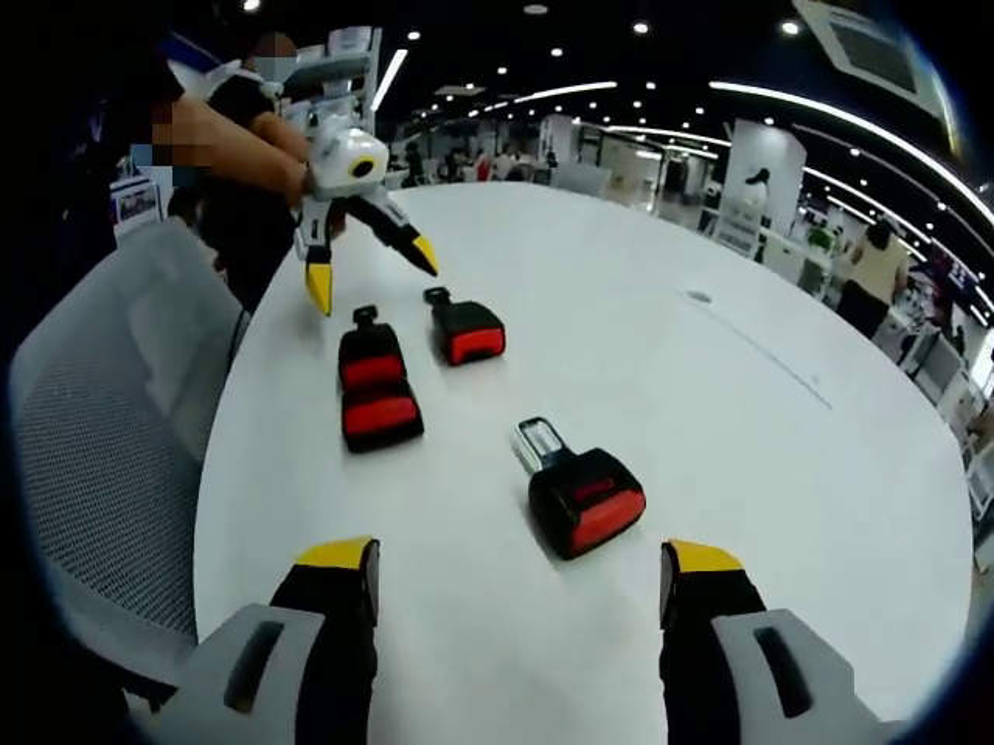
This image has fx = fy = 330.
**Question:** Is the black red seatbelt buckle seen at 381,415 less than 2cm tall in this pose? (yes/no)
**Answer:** No

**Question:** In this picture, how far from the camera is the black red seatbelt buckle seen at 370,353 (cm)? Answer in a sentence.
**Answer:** It's 22.8cm away.

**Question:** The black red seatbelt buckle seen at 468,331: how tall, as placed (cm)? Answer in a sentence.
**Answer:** I'd say 3.1cm.

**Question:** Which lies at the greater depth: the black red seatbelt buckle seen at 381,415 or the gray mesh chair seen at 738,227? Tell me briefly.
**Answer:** Farther: the gray mesh chair

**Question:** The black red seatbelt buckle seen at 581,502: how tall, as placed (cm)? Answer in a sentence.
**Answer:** I'd say 3.0cm.

